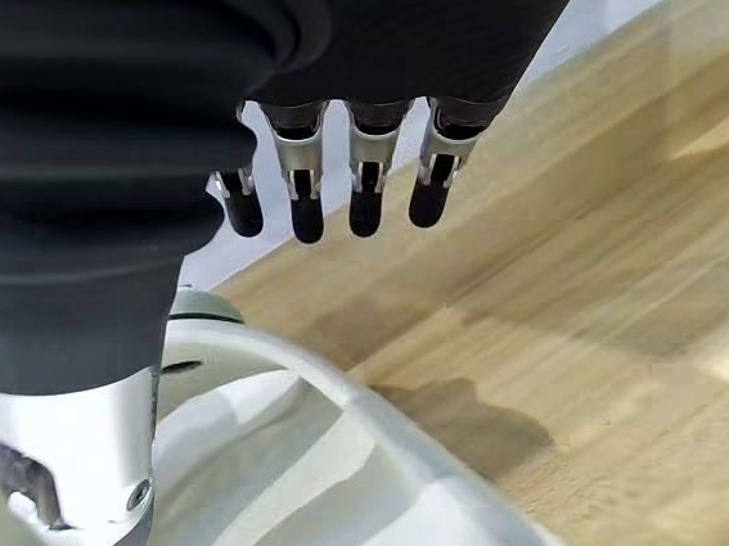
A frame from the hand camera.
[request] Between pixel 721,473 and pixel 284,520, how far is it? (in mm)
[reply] 145 millimeters
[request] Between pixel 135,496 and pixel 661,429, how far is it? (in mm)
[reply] 177 millimeters
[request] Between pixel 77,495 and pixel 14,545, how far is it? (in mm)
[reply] 74 millimeters
